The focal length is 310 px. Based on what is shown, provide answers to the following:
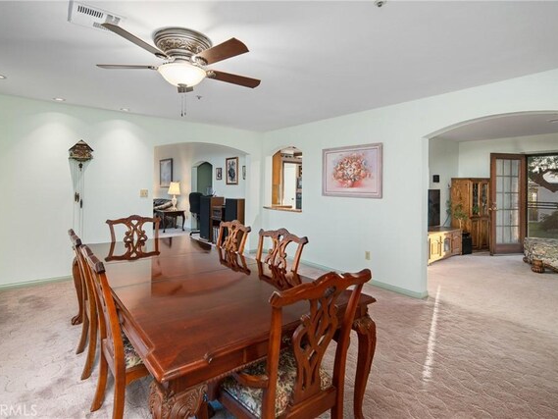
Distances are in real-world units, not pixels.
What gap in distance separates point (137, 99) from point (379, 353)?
3813 millimetres

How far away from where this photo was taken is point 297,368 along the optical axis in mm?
1296

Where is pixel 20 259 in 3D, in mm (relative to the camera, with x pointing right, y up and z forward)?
(-3336, -644, 3948)

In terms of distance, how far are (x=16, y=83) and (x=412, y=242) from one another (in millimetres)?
4863

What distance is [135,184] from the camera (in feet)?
15.5

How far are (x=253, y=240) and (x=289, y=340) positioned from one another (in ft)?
16.5

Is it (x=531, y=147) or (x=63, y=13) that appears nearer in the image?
(x=63, y=13)

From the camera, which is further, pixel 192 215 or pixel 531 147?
pixel 192 215

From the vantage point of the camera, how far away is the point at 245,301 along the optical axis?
63.8 inches

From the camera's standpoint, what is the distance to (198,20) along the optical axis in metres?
2.03

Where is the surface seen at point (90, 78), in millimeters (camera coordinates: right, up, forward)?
(-1899, 1323, 3109)

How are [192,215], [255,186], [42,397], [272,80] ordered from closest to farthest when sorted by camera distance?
[42,397] < [272,80] < [255,186] < [192,215]

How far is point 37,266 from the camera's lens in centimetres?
406

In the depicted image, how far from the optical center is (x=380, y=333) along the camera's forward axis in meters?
2.91

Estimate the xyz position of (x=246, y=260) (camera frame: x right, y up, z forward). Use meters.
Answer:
(-0.27, -0.42, 2.56)

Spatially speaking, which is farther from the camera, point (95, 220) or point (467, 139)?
point (467, 139)

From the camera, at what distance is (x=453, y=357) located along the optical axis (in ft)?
8.29

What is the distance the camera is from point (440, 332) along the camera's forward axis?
9.73 ft

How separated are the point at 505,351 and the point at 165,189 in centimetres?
976

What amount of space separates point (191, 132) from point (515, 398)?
5.03 meters

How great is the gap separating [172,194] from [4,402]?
8.06 metres

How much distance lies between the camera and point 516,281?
15.3 ft

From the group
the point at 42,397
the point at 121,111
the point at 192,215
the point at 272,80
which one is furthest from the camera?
the point at 192,215
